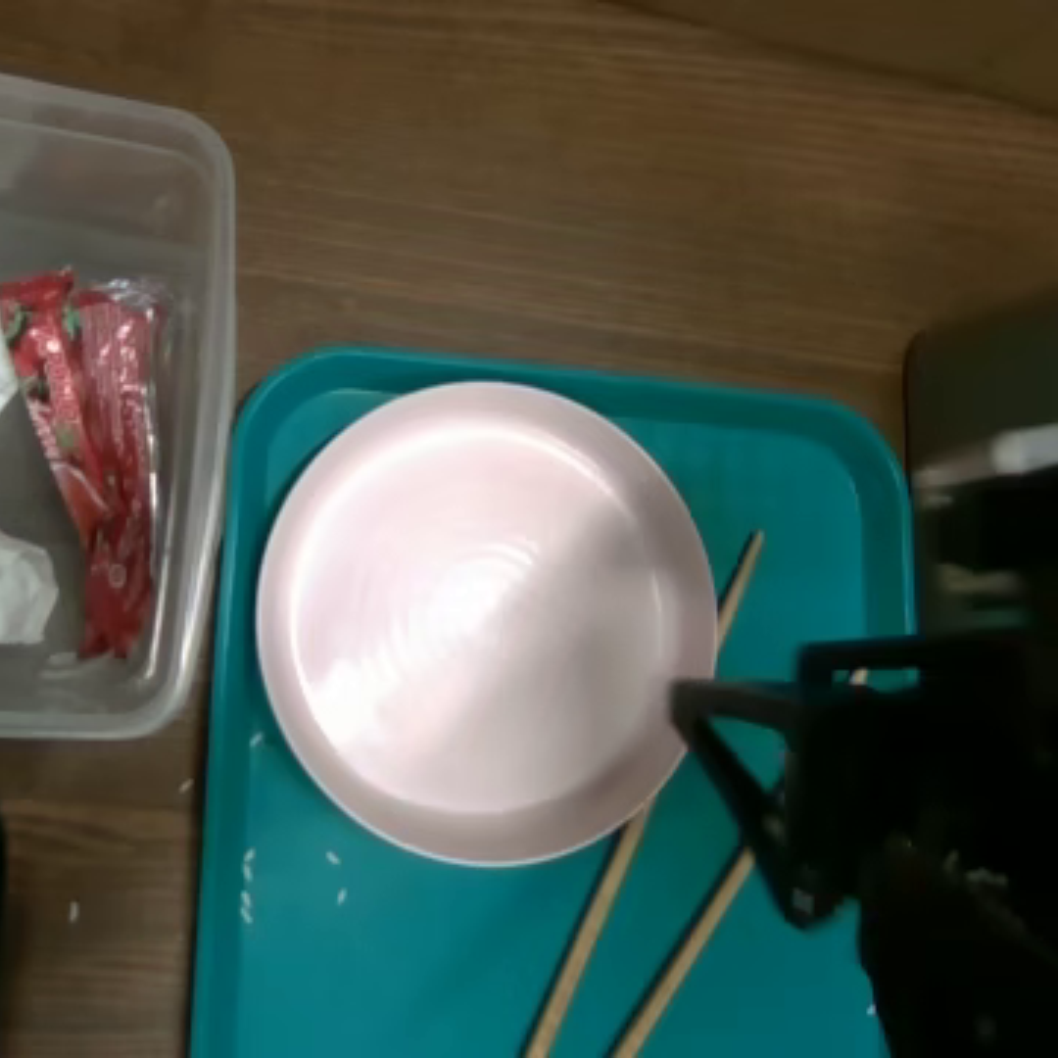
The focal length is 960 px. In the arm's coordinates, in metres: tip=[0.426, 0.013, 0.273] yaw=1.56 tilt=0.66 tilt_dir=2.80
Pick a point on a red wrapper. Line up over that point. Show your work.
Red wrapper: pixel (86, 333)
Going straight down, the gripper lands at: (228, 737)
Offset right in the image ~ -0.056 m
Offset up in the image ~ 0.140 m
Image right, in the arm's axes = (cos(yaw), sin(yaw)) = (cos(1.56), sin(1.56)) = (0.011, 1.000)
Image up, in the arm's axes = (-sin(yaw), cos(yaw)) = (-1.000, 0.011)
Move = offset right * image right + offset up * image up = -0.056 * (0.011, 1.000) + 0.140 * (-1.000, 0.011) = (-0.141, -0.054) m
Target = tip + move = (0.426, 0.013) + (-0.141, -0.054) = (0.285, -0.041) m
Distance to move = sqrt((-0.141)**2 + (-0.054)**2) = 0.151 m
Lined up to begin with (within 0.02 m)? 0.151 >= 0.02, so no
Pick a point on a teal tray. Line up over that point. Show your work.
Teal tray: pixel (404, 971)
Going straight down, the gripper lands at: (228, 737)
Offset right in the image ~ 0.069 m
Offset up in the image ~ -0.087 m
Image right, in the arm's axes = (cos(yaw), sin(yaw)) = (cos(1.56), sin(1.56)) = (0.011, 1.000)
Image up, in the arm's axes = (-sin(yaw), cos(yaw)) = (-1.000, 0.011)
Move = offset right * image right + offset up * image up = 0.069 * (0.011, 1.000) + (-0.087) * (-1.000, 0.011) = (0.088, 0.068) m
Target = tip + move = (0.426, 0.013) + (0.088, 0.068) = (0.514, 0.081) m
Distance to move = sqrt(0.088**2 + 0.068**2) = 0.111 m
Lined up to begin with (within 0.02 m)? 0.111 >= 0.02, so no
